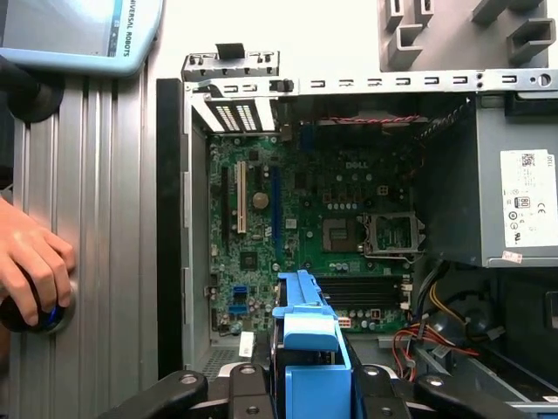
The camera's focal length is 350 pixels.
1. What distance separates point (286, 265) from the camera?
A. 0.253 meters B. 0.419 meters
B
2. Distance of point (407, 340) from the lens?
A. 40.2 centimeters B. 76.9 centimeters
A
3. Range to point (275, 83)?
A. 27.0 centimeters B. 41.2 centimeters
A
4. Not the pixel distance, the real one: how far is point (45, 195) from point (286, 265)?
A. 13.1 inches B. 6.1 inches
A
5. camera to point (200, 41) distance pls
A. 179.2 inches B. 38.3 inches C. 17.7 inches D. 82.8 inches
C
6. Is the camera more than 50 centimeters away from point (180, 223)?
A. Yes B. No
B
